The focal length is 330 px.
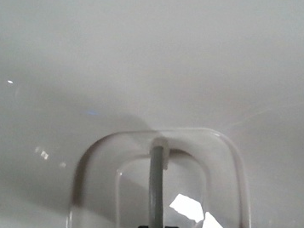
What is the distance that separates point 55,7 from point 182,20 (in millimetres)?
64

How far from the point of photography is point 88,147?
0.588 feet

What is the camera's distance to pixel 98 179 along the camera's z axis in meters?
0.18

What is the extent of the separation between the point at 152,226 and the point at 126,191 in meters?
0.04

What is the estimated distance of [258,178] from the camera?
0.602 feet

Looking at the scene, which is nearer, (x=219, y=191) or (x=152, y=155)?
(x=152, y=155)

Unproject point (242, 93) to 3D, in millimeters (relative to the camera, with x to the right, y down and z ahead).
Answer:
(50, -11, 179)

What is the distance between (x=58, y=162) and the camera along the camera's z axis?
17.8cm

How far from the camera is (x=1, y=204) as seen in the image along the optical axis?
176 millimetres

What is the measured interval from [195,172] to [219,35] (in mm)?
77

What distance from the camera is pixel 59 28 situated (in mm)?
171

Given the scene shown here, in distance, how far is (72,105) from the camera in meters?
0.18

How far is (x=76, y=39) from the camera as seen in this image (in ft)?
0.56

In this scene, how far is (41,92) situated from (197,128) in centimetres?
8.4

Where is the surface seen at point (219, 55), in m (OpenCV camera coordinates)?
(0.036, -0.031, 0.175)

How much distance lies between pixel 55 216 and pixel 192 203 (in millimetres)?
76

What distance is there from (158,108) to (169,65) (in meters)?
0.02

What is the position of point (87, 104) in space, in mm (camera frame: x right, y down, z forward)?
(-33, -5, 176)

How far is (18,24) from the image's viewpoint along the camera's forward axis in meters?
0.17
